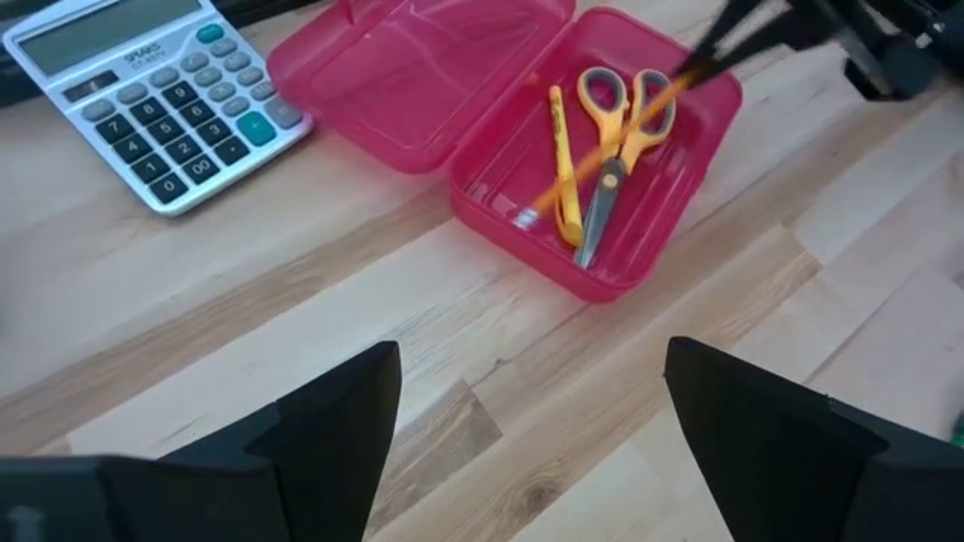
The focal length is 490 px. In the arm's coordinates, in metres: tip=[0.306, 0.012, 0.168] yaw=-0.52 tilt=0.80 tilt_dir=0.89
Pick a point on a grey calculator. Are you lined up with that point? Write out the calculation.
Grey calculator: at (145, 68)
Where the gripper would land if lowered straight down: (453, 446)
Gap right in the image ≈ -0.209 m
Gap up in the image ≈ 0.225 m
Image right, in the arm's axes = (cos(yaw), sin(yaw)) = (cos(-0.52), sin(-0.52)) = (0.868, -0.497)
Image up, in the arm's axes = (-sin(yaw), cos(yaw)) = (0.497, 0.868)
Move = gap right × image right + gap up × image up = -0.209 × (0.868, -0.497) + 0.225 × (0.497, 0.868) = (-0.070, 0.299) m
Target = tip + move = (0.306, 0.012) + (-0.070, 0.299) = (0.236, 0.311) m
Length of the move = √((-0.070)² + 0.299²) = 0.307 m
Lined up (within 0.02 m)? 0.307 ≥ 0.02, so no
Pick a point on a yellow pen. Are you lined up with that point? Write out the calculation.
Yellow pen: at (567, 208)
Where the gripper would land if lowered straight down: (453, 446)
Gap right in the image ≈ 0.069 m
Gap up in the image ≈ 0.148 m
Image right, in the arm's axes = (cos(yaw), sin(yaw)) = (cos(-0.52), sin(-0.52)) = (0.868, -0.497)
Image up, in the arm's axes = (-sin(yaw), cos(yaw)) = (0.497, 0.868)
Move = gap right × image right + gap up × image up = 0.069 × (0.868, -0.497) + 0.148 × (0.497, 0.868) = (0.133, 0.094) m
Target = tip + move = (0.306, 0.012) + (0.133, 0.094) = (0.439, 0.106) m
Length of the move = √(0.133² + 0.094²) = 0.163 m
Lined up (within 0.02 m)? 0.163 ≥ 0.02, so no
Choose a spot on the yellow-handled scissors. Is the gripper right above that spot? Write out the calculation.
Yellow-handled scissors: at (651, 82)
Where the gripper would land if lowered straight down: (453, 446)
Gap right in the image ≈ 0.144 m
Gap up in the image ≈ 0.269 m
Image right, in the arm's axes = (cos(yaw), sin(yaw)) = (cos(-0.52), sin(-0.52)) = (0.868, -0.497)
Image up, in the arm's axes = (-sin(yaw), cos(yaw)) = (0.497, 0.868)
Move = gap right × image right + gap up × image up = 0.144 × (0.868, -0.497) + 0.269 × (0.497, 0.868) = (0.259, 0.162) m
Target = tip + move = (0.306, 0.012) + (0.259, 0.162) = (0.565, 0.174) m
Length of the move = √(0.259² + 0.162²) = 0.305 m
Lined up (within 0.02 m)? 0.305 ≥ 0.02, so no
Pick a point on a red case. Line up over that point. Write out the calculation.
Red case: at (424, 76)
Where the gripper would land if lowered straight down: (453, 446)
Gap right in the image ≈ -0.031 m
Gap up in the image ≈ 0.260 m
Image right, in the arm's axes = (cos(yaw), sin(yaw)) = (cos(-0.52), sin(-0.52)) = (0.868, -0.497)
Image up, in the arm's axes = (-sin(yaw), cos(yaw)) = (0.497, 0.868)
Move = gap right × image right + gap up × image up = -0.031 × (0.868, -0.497) + 0.260 × (0.497, 0.868) = (0.102, 0.241) m
Target = tip + move = (0.306, 0.012) + (0.102, 0.241) = (0.408, 0.253) m
Length of the move = √(0.102² + 0.241²) = 0.262 m
Already lined up (within 0.02 m)? 0.262 ≥ 0.02, so no
